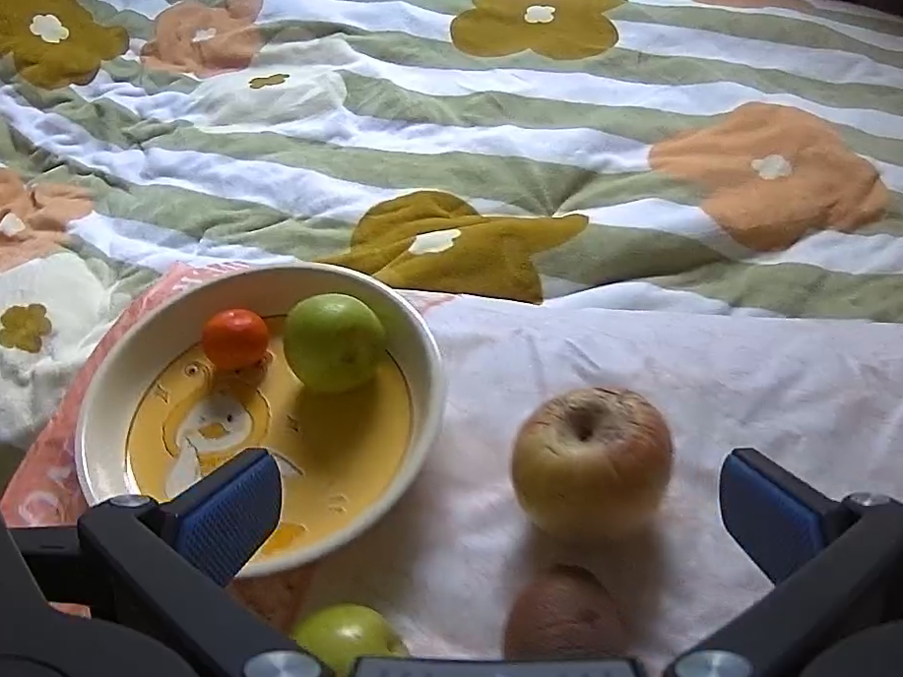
Teleop here, how wide is the round green apple at x=335, y=338 so I can set the jaws? Round it. Reply in plain English.
Answer: Somewhere near 2 inches.
What is the distance between the camera and the bowl? Round it. Reply in plain English.
Answer: It's roughly 17 inches from the lens.
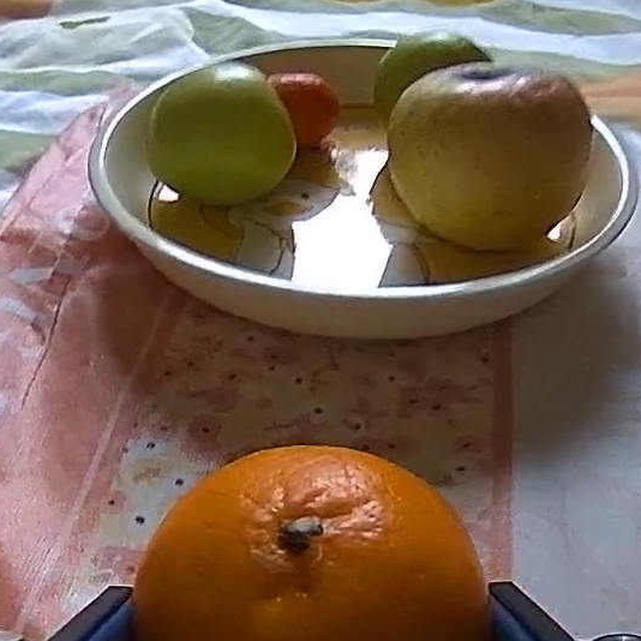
Teleop here, how wide is the green fruit at x=220, y=143 so I can set the jaws? Round it. Reply in plain English.
Answer: Somewhere near 2 inches.
What is the distance between the camera and the green fruit at x=220, y=143? Round it. Reply in plain English.
Answer: It's roughly 12 inches from the lens.
